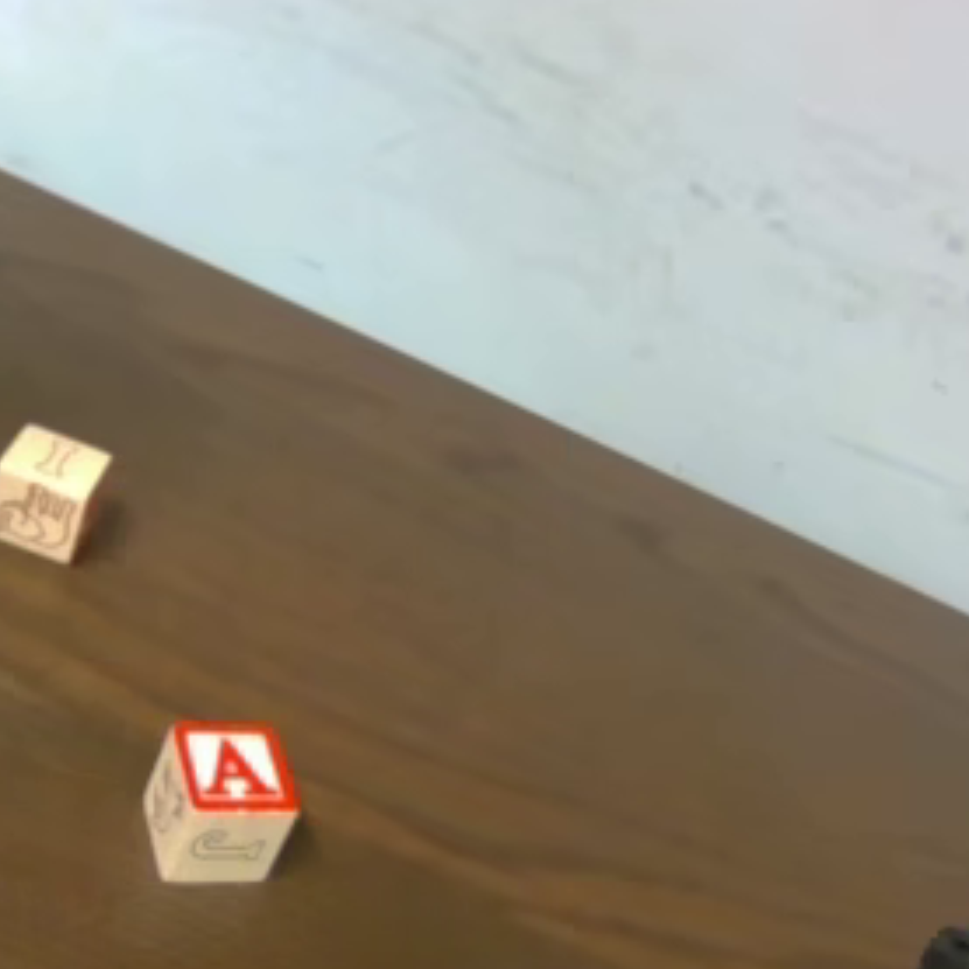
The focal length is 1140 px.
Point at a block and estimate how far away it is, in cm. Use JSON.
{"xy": [222, 785], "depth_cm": 28.9}
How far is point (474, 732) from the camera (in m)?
0.390
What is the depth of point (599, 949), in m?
0.334
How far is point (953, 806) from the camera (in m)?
0.464
